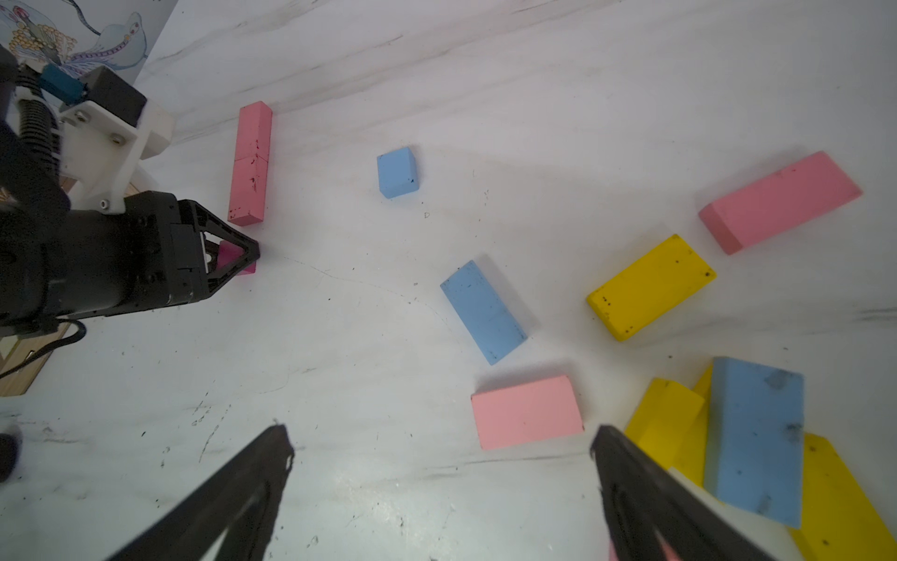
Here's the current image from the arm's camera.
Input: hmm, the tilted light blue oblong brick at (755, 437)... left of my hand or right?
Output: My answer: right.
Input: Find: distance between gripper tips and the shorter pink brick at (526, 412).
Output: I'd put it at 10.7 cm.
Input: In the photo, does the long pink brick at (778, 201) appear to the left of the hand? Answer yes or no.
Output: no
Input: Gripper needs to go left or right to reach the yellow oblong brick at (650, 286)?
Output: I'd say right.
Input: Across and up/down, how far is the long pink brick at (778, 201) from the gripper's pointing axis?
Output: In gripper coordinates, pointing the fingers straight at the long pink brick at (778, 201) calls for a shift of 18.7 cm right and 4.2 cm up.
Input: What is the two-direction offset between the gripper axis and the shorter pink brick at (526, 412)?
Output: To line the gripper up with the shorter pink brick at (526, 412) in its own frame, it should move 5.1 cm right and 6.5 cm down.
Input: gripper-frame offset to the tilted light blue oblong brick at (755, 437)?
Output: Move the gripper 14.3 cm right, 3.9 cm down and 3.4 cm forward.
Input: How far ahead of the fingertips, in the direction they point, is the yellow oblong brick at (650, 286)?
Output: That'd be 9.6 cm.
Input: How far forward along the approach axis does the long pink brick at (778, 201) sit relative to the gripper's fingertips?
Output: Still 10.9 cm.
